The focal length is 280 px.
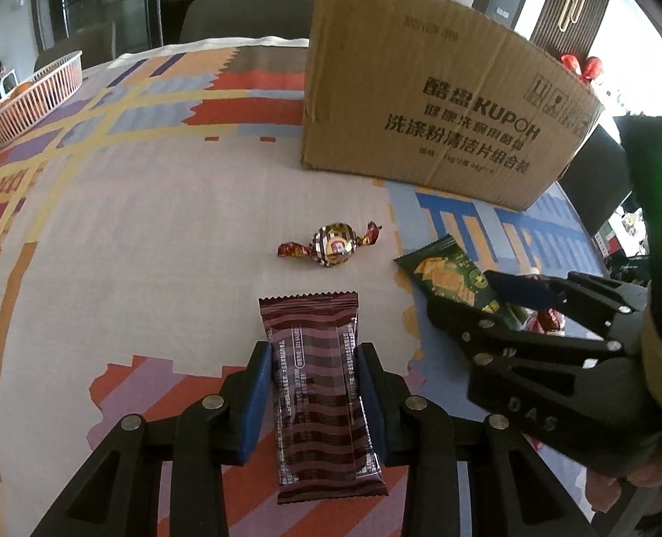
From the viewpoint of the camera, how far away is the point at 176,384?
0.375ft

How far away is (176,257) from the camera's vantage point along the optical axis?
0.149 m

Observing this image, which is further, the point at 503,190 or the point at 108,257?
the point at 503,190

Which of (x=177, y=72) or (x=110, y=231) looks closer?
(x=110, y=231)

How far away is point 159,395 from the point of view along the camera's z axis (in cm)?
10.9

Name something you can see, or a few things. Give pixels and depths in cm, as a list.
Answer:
- maroon snack bar (322, 393): 10.7 cm
- cardboard box (436, 104): 14.9 cm

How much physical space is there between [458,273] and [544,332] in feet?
0.285

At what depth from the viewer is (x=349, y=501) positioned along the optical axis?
10.0 cm

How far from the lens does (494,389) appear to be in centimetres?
7.7

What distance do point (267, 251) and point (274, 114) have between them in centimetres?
16.5

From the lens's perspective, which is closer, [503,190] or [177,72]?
[503,190]

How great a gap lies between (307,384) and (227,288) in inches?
2.76

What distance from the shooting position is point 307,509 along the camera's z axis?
95 mm

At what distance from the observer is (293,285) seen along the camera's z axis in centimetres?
15.4

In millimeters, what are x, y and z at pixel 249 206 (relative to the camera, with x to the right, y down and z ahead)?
(-53, -41, 177)

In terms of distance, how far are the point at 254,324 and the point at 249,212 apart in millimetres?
76

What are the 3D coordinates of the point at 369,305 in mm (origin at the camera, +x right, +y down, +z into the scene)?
(22, 20, 156)

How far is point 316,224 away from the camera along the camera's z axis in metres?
0.178
